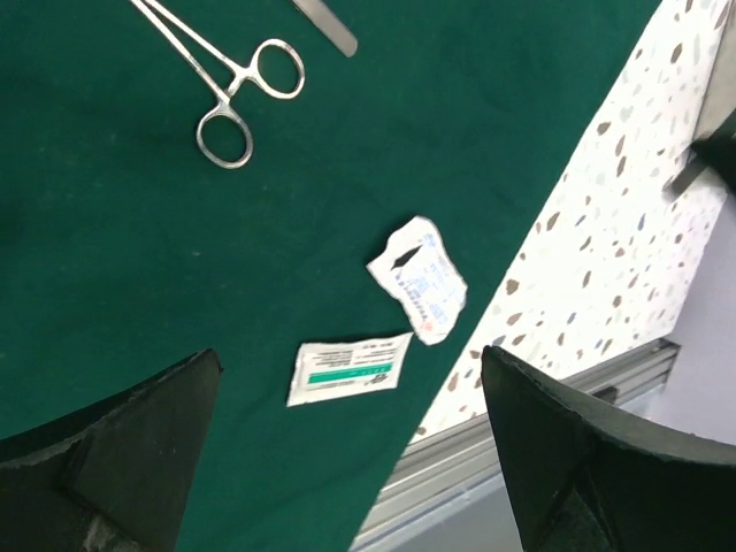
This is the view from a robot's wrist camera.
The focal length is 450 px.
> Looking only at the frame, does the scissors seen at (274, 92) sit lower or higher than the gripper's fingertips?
higher
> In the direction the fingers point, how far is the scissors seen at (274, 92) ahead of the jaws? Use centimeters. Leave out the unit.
13.1
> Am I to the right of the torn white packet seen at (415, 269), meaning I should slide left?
no
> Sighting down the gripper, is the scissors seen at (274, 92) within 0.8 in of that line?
no
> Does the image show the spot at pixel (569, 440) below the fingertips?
yes
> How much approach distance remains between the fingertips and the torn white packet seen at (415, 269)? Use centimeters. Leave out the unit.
12.4
